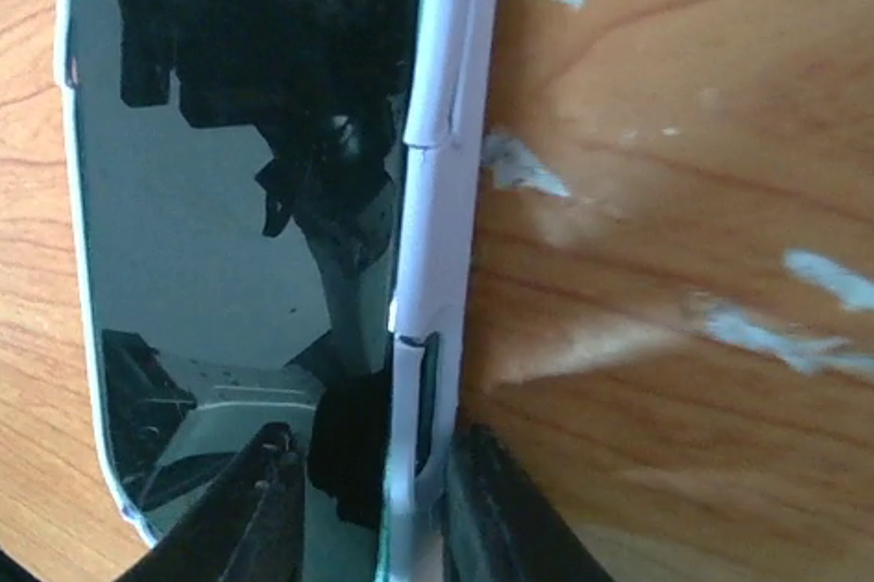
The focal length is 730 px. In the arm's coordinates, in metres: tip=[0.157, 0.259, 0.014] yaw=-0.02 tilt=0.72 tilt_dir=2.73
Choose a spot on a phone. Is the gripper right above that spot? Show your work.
Phone: at (274, 108)
Going straight down, the gripper lands at: (381, 453)
Gap right in the picture ≈ -0.014 m
Gap up in the picture ≈ 0.045 m
Picture right, in the arm's axes = (cos(yaw), sin(yaw)) = (cos(-0.02), sin(-0.02)) = (1.000, -0.020)
Picture up, in the arm's axes = (-sin(yaw), cos(yaw)) = (0.020, 1.000)
Move = gap right × picture right + gap up × picture up = -0.014 × (1.000, -0.020) + 0.045 × (0.020, 1.000) = (-0.013, 0.045) m
Goal = tip + move = (0.157, 0.259) + (-0.013, 0.045) = (0.144, 0.304) m
Length of the move = √((-0.013)² + 0.045²) = 0.047 m
Lined up (within 0.02 m)? 0.047 ≥ 0.02, so no
